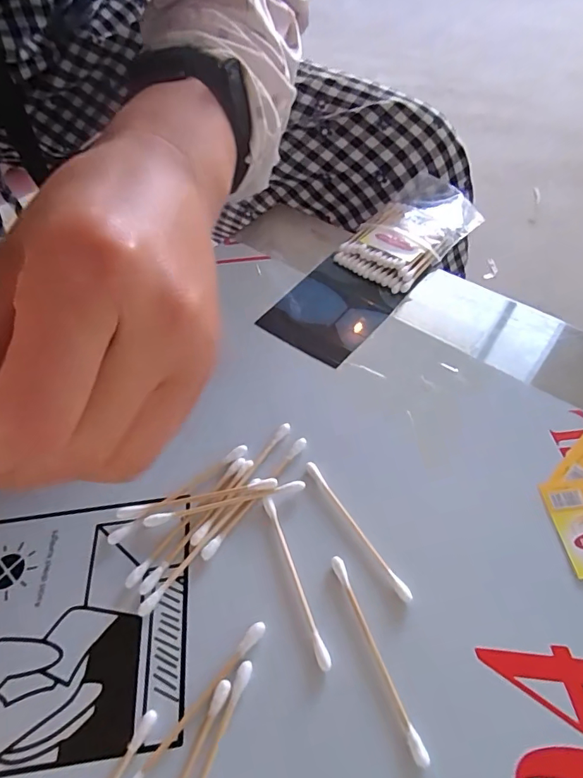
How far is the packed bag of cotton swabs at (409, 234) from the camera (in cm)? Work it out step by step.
Edge pixels: (363, 278), (459, 191)
Actual size: about 9.3 cm
Size in the image = sqrt((459 - 363)^2 + (278 - 191)^2) = 130 px
Focal length: about 470 px
Depth = focal length * actual size / size in the image = 470 * 9.3 / 130 = 33.6 cm
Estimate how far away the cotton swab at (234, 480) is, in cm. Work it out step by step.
Edge pixels: (289, 424), (190, 546)
Actual size: about 7.3 cm
Size in the image = sqrt((289 - 190)^2 + (546 - 424)^2) = 157 px
Depth = focal length * actual size / size in the image = 470 * 7.3 / 157 = 21.9 cm
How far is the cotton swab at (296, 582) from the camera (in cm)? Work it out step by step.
Edge pixels: (267, 497), (328, 671)
Actual size: about 7.5 cm
Size in the image = sqrt((328 - 267)^2 + (671 - 497)^2) = 184 px
Depth = focal length * actual size / size in the image = 470 * 7.5 / 184 = 19.2 cm
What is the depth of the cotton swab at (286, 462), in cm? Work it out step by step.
Edge pixels: (304, 438), (203, 560)
Actual size: about 7.1 cm
Size in the image = sqrt((304 - 203)^2 + (560 - 438)^2) = 158 px
Depth = focal length * actual size / size in the image = 470 * 7.1 / 158 = 21.1 cm
